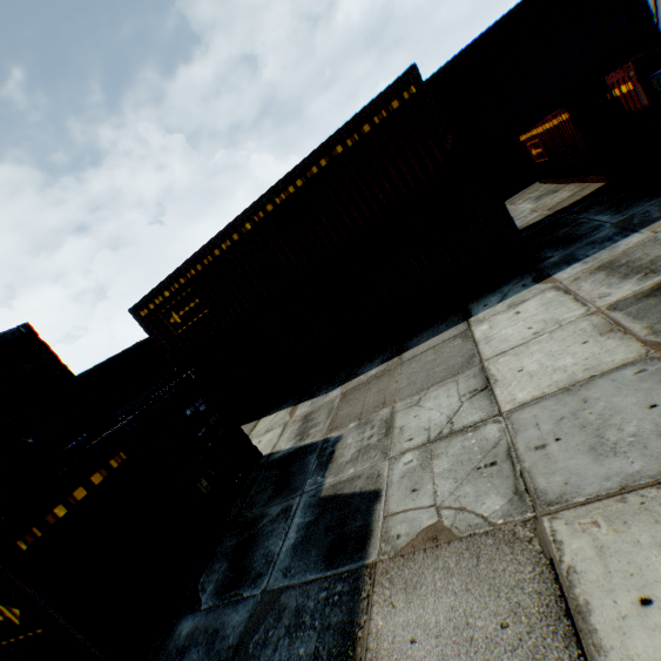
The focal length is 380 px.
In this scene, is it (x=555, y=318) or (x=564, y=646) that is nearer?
(x=564, y=646)

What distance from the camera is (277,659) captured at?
13.6 feet

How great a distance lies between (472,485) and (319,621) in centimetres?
247

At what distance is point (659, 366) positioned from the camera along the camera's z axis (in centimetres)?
466

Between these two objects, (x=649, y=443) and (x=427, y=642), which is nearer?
(x=427, y=642)

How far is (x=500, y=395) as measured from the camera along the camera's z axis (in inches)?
240

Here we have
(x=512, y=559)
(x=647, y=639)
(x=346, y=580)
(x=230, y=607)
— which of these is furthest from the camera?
(x=230, y=607)

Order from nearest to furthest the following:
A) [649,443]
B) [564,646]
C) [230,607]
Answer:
1. [564,646]
2. [649,443]
3. [230,607]

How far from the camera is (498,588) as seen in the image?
3.43 m

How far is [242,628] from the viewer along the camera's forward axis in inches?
193

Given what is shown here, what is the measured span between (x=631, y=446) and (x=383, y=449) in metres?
3.72

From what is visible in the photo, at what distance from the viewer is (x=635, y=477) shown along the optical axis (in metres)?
3.61

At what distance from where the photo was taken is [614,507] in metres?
3.47

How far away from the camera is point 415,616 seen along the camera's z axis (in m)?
3.65

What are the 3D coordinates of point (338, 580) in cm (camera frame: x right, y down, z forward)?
(10, 321, 465)

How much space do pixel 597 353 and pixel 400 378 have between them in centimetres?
425

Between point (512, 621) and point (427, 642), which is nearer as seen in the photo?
point (512, 621)

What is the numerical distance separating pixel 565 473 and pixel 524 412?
136 centimetres

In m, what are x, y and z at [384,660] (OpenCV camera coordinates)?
(0.52, 3.17, 3.45)

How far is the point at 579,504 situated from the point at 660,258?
5.53m

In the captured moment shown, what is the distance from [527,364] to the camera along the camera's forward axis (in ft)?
21.0

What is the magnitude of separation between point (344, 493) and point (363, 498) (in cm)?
52

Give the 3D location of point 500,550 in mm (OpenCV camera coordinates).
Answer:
(1741, 2256, 3752)
